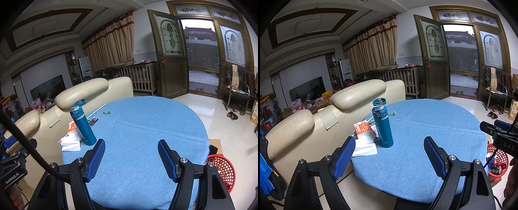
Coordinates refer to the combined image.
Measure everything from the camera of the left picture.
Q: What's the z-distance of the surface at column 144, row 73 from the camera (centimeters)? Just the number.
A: 213.5
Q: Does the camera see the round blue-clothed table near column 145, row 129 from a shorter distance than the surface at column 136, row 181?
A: No.
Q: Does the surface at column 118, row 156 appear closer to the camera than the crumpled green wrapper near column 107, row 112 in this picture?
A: Yes.
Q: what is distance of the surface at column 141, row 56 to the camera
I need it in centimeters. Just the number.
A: 260.7
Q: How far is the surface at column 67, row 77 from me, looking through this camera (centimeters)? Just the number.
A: 357.5
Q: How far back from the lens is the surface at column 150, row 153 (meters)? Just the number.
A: 0.382
